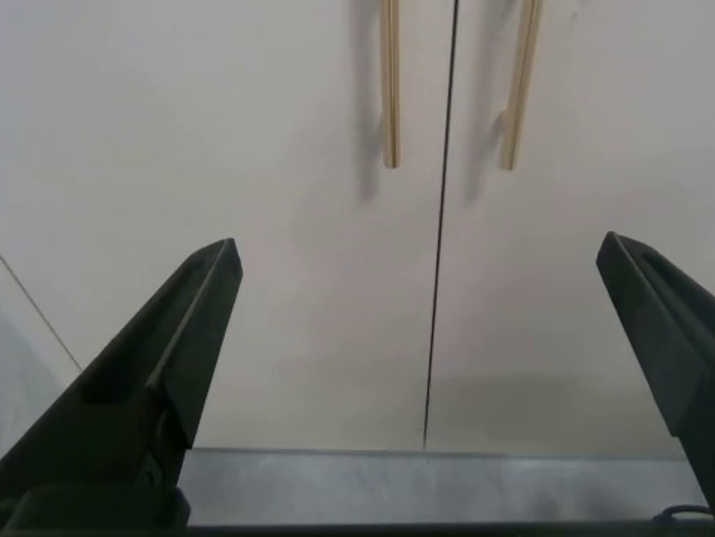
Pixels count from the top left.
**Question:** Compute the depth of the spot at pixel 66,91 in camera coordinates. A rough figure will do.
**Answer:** 0.34 meters, roughly.

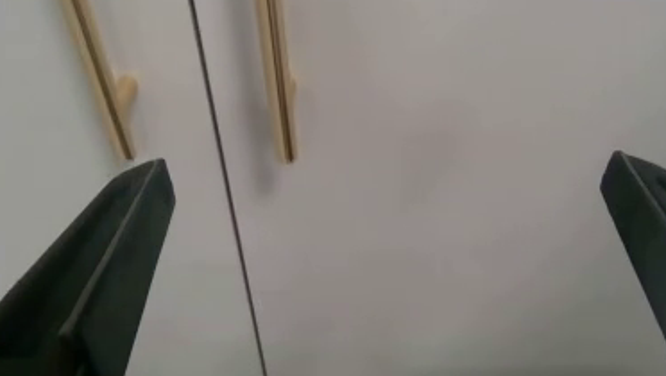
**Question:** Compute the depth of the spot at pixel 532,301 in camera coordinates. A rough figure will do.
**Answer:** 0.40 meters, roughly.

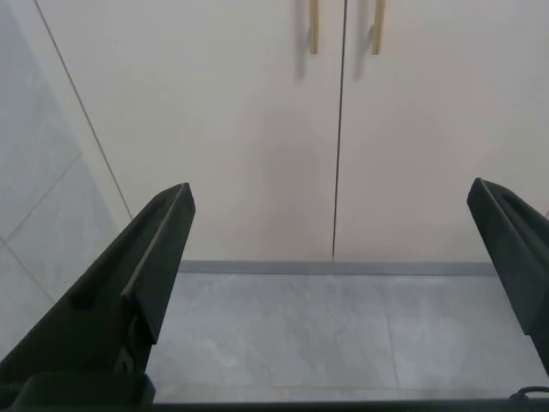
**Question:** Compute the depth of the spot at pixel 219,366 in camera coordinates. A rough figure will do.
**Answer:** 0.79 meters, roughly.

